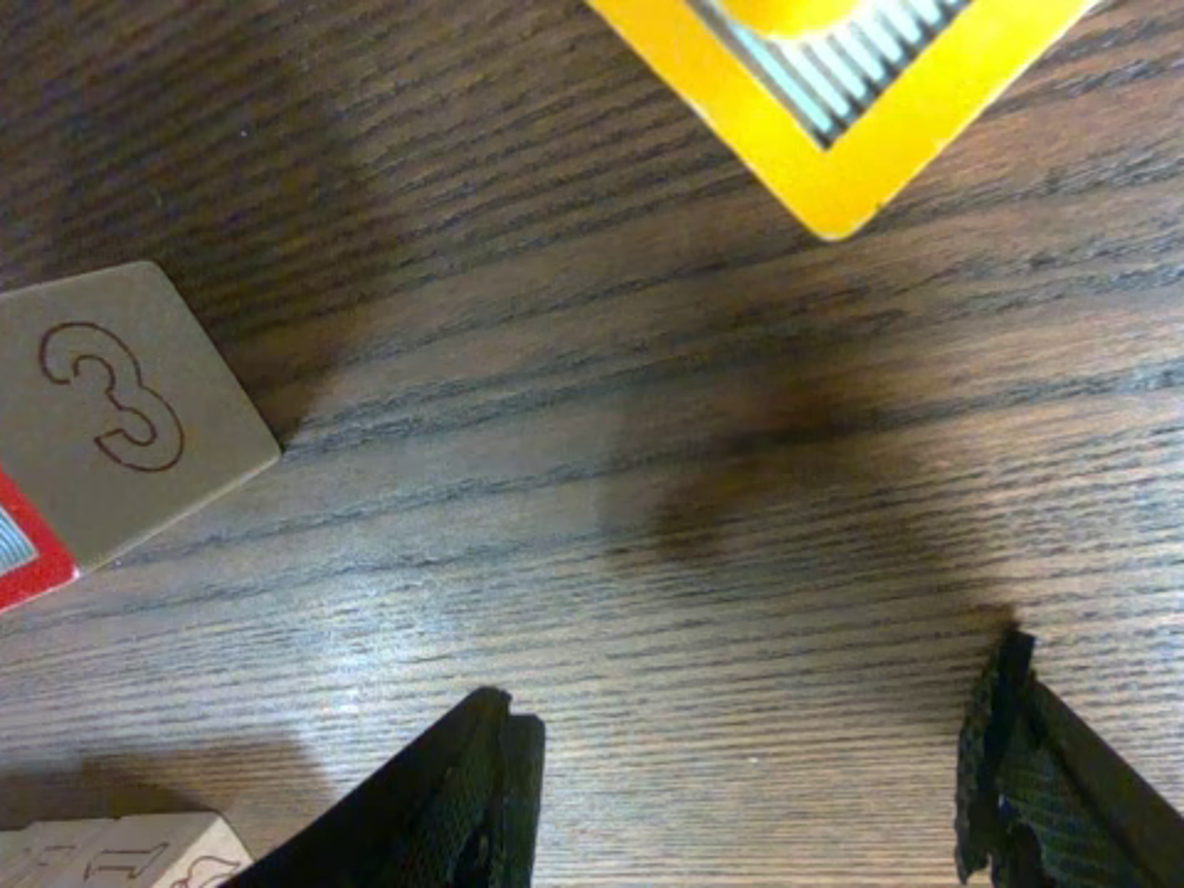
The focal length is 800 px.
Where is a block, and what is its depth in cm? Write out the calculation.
Position in the image: (97, 430)
Edges: (3, 296), (114, 555)
Span in the image = sqrt((114 - 3)^2 + (555 - 296)^2) = 282 px
Real span ≈ 3.0 cm
Distance = focal length * real span / span in the image = 800 * 3.0 / 282 = 8.5 cm
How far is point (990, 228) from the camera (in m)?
0.075
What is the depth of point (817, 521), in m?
0.093
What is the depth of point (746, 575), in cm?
9.9
